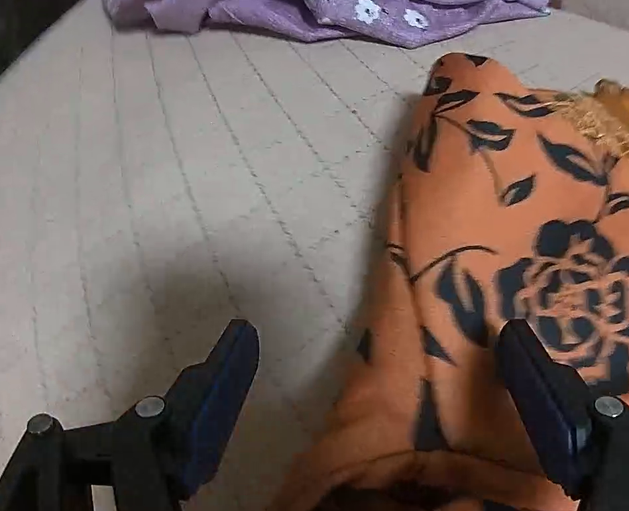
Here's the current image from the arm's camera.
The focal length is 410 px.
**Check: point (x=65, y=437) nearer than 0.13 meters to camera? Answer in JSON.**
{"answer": true}

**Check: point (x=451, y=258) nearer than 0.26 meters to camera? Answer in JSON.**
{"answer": true}

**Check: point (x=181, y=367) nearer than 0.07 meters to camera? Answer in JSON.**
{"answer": false}

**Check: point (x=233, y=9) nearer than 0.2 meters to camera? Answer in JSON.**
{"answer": false}

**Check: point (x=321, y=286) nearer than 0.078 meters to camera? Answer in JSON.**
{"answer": false}

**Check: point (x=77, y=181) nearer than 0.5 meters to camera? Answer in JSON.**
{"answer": true}

